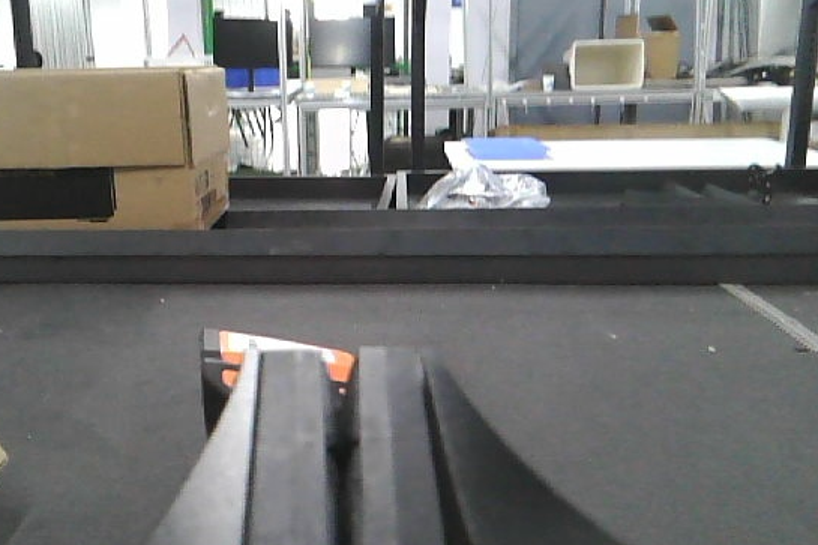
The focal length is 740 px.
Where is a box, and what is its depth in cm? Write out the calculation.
Position in the image: (24, 149)
Edges: (44, 71), (44, 227)
Size in pixels = 227 - 71 = 156 px
Physical size ~ 22.6 cm
Distance = focal length * physical size / size in pixels = 740 * 22.6 / 156 = 107.2 cm
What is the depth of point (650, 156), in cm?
229.2
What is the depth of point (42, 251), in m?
1.055
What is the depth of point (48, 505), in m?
0.558
